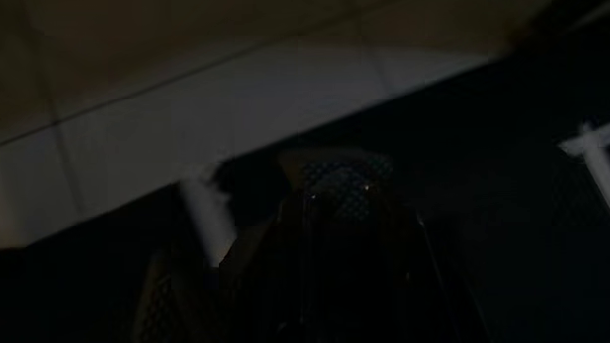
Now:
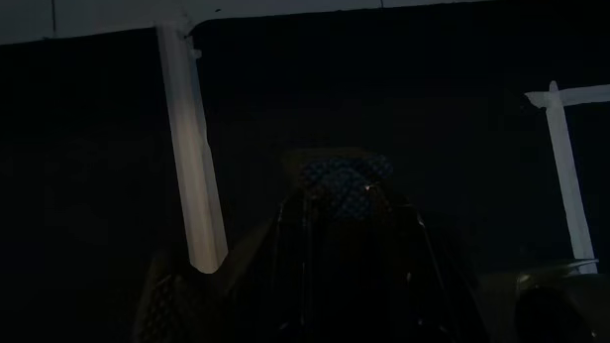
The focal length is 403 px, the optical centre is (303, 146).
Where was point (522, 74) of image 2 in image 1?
[550, 125]
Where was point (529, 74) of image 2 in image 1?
[557, 123]
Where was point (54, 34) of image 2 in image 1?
[82, 216]
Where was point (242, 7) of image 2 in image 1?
[254, 137]
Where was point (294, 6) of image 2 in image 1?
[304, 121]
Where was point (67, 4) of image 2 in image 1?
[88, 182]
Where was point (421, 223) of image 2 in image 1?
on the gripper
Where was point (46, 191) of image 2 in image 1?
out of view
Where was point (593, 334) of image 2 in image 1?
out of view
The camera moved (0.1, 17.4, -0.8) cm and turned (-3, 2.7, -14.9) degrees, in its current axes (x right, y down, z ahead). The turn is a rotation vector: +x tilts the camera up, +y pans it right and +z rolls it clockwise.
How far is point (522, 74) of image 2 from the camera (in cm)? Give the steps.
Match in image 1: (550, 125)
Lens distortion: small
Without the rotation = (550, 125) rotated by (3, -2.7, 14.9) degrees = (525, 165)
Disparity in y = 165 - 74 = 91 px
Pixels from centre = 165 - 146 = 19 px
Depth = (focal length × move down - pixels from centre × move ahead) / disparity = (403 × 17.4 - 19 × (-0.8)) / 91 = (7012.2 - (-15.2)) / 91 = 7027.4 / 91 = 77.2 cm
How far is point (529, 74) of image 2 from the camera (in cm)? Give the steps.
Match in image 1: (557, 123)
Lens distortion: small
Without the rotation = (557, 123) rotated by (3, -2.7, 14.9) degrees = (532, 165)
Disparity in y = 165 - 74 = 91 px
Pixels from centre = 165 - 146 = 19 px
Depth = (focal length × move down - pixels from centre × move ahead) / disparity = (403 × 17.4 - 19 × (-0.8)) / 91 = (7012.2 - (-15.2)) / 91 = 7027.4 / 91 = 77.2 cm
